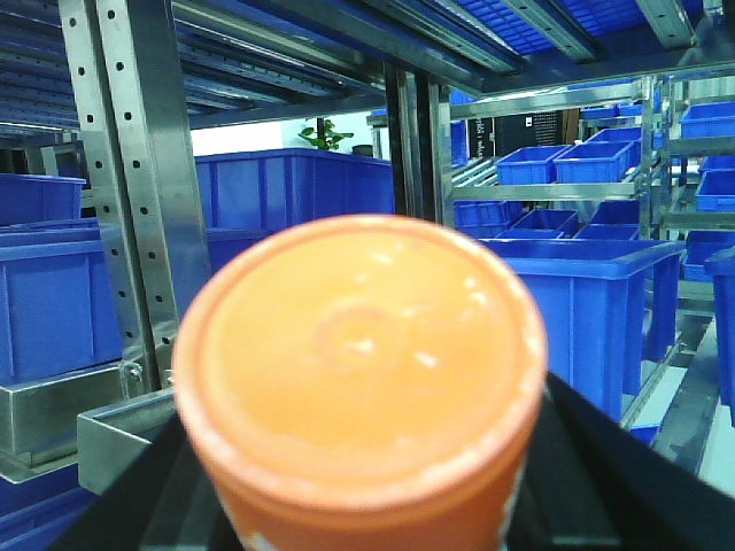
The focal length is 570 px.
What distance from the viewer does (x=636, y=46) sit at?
94.5 cm

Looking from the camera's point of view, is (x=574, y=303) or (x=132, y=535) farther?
(x=574, y=303)

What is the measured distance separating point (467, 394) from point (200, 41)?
93.7 centimetres

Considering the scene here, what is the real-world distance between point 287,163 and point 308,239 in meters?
0.909

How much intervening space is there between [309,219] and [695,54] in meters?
0.690

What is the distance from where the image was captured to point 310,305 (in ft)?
0.269

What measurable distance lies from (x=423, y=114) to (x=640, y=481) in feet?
3.215

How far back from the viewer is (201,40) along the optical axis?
2.930ft

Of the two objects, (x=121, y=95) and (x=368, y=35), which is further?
(x=368, y=35)

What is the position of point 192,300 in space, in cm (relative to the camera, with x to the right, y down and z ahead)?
(-19.4, 4.8, 63.1)

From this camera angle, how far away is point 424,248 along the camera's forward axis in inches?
3.44

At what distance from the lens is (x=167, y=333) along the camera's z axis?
0.626 meters

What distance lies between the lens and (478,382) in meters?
0.074

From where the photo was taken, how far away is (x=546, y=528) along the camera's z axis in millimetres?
75

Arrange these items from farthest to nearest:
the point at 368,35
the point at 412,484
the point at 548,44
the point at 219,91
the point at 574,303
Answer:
the point at 219,91 > the point at 548,44 > the point at 368,35 > the point at 574,303 > the point at 412,484

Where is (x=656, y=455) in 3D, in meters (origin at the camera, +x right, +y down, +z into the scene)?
(0.042, 0.029, 0.082)

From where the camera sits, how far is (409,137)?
39.51 inches

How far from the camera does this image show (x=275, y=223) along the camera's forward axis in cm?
101.5

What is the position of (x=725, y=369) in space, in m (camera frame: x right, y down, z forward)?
(0.379, 0.119, 0.600)

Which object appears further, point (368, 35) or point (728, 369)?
point (368, 35)

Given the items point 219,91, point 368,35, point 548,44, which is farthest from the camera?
point 219,91
